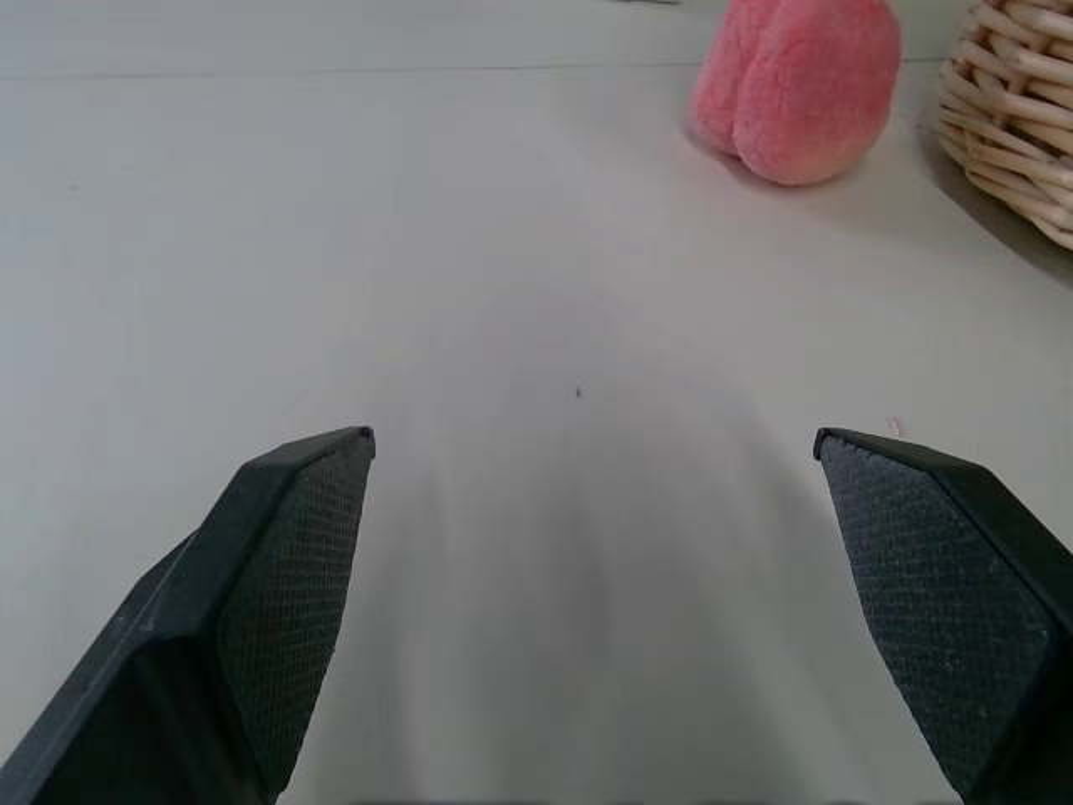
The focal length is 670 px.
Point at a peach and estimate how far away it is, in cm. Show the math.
Location: (798, 84)
Edges: (693, 93), (892, 93)
Apparent size = 892 - 693 = 199 px
Physical size: about 6.4 cm
Distance from the camera = focal length * physical size / apparent size = 670 * 6.4 / 199 = 21.5 cm
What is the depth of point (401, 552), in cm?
12.7
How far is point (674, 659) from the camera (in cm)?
11.5
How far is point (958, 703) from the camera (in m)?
0.069
